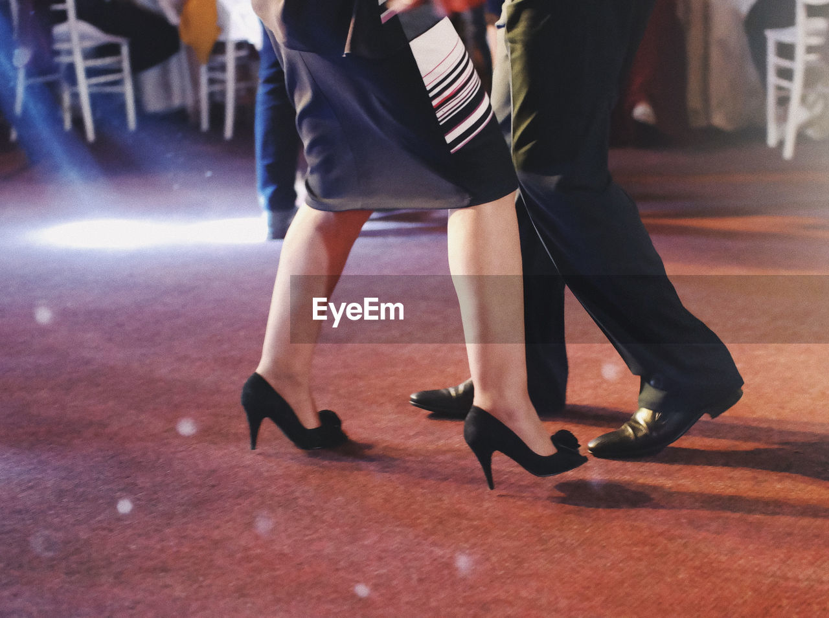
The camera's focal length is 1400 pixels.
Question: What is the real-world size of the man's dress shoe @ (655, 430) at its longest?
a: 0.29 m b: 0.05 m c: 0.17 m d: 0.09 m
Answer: a

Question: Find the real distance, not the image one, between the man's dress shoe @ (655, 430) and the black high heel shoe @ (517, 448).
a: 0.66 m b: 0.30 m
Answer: b

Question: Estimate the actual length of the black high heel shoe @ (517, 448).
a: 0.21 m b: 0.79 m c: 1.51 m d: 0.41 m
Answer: a

